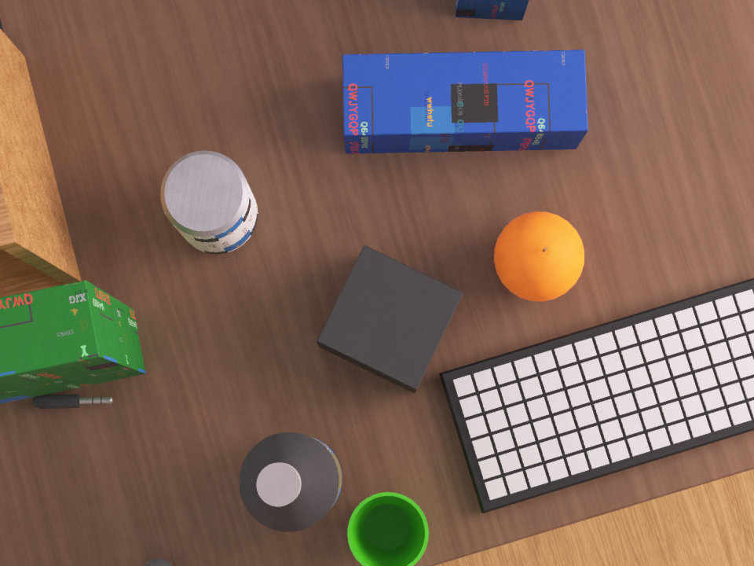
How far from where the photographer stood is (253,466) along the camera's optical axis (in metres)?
1.067

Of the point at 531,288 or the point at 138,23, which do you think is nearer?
the point at 531,288

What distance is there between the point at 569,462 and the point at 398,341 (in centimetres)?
19.0

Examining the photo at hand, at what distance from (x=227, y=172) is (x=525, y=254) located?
26.6 centimetres

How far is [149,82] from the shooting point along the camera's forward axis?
131.8cm

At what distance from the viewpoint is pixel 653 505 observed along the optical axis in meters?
1.896

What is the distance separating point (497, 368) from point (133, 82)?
1.405ft

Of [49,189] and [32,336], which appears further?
[49,189]

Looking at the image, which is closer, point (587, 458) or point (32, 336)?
point (32, 336)

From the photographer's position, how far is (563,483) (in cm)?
126.0

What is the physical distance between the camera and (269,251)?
1.299 m

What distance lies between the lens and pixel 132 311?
50.40 inches

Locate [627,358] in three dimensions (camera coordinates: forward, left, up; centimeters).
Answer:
(127.0, -22.4, -6.8)

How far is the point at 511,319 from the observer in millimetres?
1292

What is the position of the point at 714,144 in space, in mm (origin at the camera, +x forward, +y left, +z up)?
(1312, -312, 128)

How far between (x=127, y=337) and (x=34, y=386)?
8.9 centimetres

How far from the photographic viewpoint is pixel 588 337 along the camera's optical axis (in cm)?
127.6
